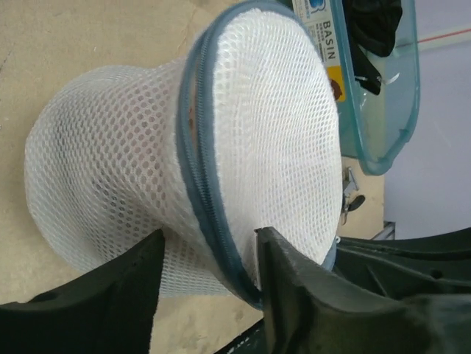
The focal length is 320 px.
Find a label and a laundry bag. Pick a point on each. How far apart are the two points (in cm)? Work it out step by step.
Label: at (315, 21), depth ≈ 33.3 cm
Laundry bag: at (187, 147), depth ≈ 11.1 cm
Gap across the image ≈ 18.8 cm
Depth gap = 33.3 − 11.1 = 22.2 cm
Straight-line distance = √(gap across the image² + depth gap²) = √(18.8² + 22.2²) = 29.1 cm
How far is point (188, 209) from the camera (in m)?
0.115
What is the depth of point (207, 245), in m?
0.118
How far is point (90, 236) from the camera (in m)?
0.159
